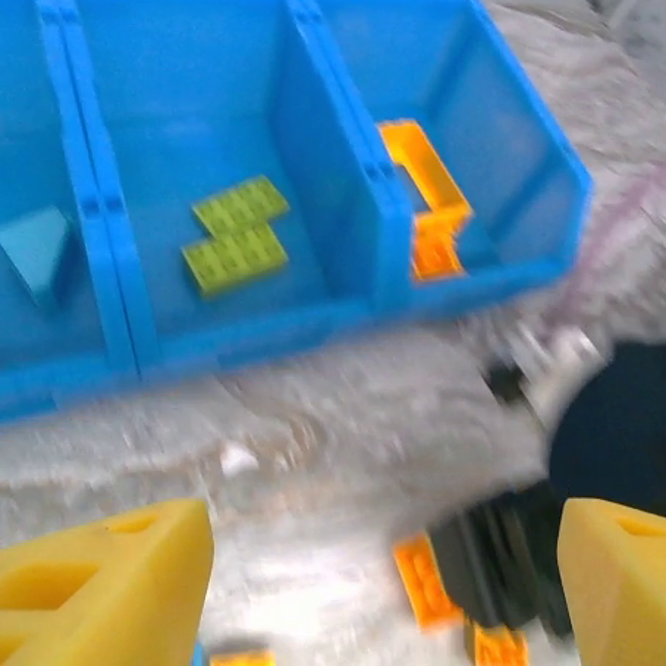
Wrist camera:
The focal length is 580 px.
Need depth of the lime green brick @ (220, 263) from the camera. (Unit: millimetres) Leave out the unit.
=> 384
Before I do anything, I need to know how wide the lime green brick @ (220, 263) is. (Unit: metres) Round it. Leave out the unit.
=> 0.03
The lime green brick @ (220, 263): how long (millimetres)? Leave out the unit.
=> 64
